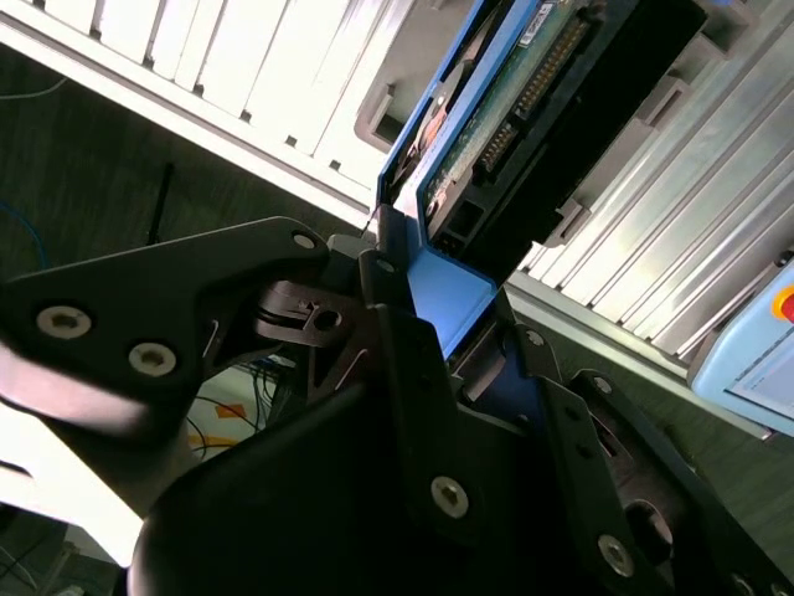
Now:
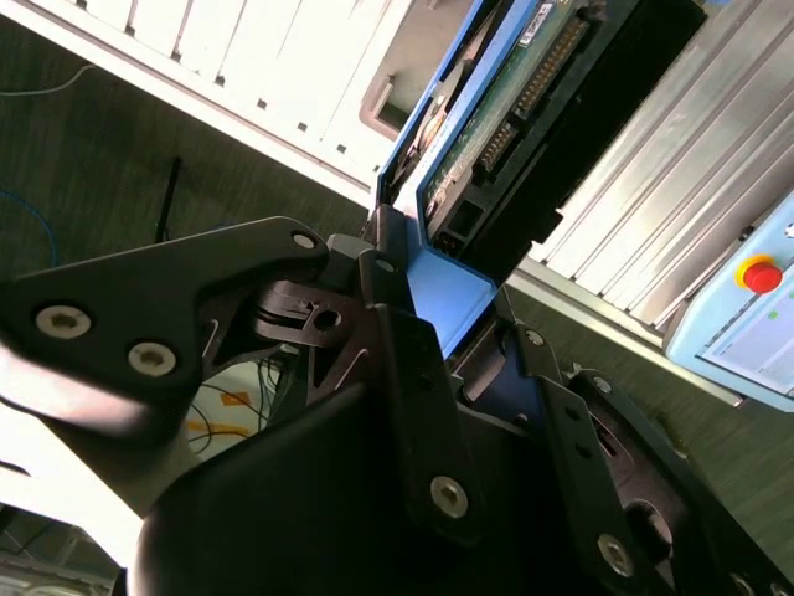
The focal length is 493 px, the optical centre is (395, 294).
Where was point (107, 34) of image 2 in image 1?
[69, 37]
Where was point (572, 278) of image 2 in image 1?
[589, 305]
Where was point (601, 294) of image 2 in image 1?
[620, 322]
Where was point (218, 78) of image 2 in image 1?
[197, 87]
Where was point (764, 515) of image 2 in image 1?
[774, 528]
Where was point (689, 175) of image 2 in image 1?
[721, 194]
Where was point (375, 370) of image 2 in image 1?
on the gripper
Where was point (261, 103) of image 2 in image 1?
[245, 115]
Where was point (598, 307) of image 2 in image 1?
[617, 336]
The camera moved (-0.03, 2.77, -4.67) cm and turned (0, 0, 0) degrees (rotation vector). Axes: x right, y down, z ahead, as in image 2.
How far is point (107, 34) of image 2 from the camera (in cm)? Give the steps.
Match in image 1: (69, 37)
Lens distortion: small
Corrected for the turn = (69, 37) rotated by (0, 0, 0) degrees = (69, 37)
Disparity in x = 69 - 107 = -38 px
Pixels from centre = 69 - 395 = -326 px
Depth = (focal length * move right - pixels from centre * move ahead) / disparity = (493 * (-0.03) - (-326) * (-4.67)) / (-38) = (-14.79 - 1522.42) / (-38) = -1537.21 / (-38) = 40.5 cm
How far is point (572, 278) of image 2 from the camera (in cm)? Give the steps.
Match in image 1: (589, 305)
Lens distortion: small
Corrected for the turn = (589, 305) rotated by (0, 0, 0) degrees = (589, 305)
Disparity in y = 305 - 278 = 27 px
Pixels from centre = 305 - 294 = 11 px
Depth = (focal length * move down - pixels from centre * move ahead) / disparity = (493 * 2.77 - 11 * (-4.67)) / 27 = (1365.61 - (-51.37)) / 27 = 1416.98 / 27 = 52.5 cm
